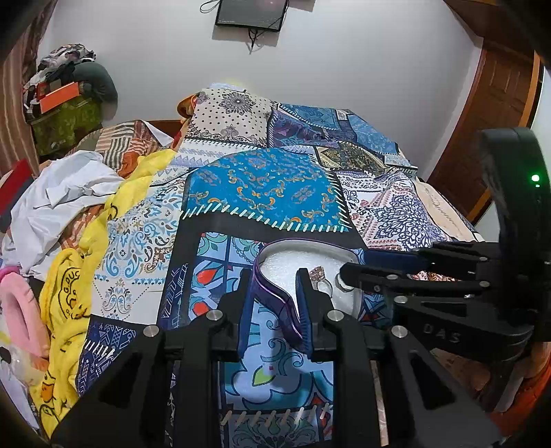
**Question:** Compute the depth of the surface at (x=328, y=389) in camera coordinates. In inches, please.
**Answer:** 4.7 inches.

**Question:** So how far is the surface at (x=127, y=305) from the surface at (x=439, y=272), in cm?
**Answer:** 28.8 centimetres.

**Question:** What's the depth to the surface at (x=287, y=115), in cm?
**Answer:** 62.6 centimetres.

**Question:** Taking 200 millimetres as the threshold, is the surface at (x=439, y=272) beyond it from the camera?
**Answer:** No.

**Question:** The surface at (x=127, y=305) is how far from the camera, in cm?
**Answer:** 16.6 centimetres.

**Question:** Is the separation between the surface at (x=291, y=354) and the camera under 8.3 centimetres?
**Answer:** No.

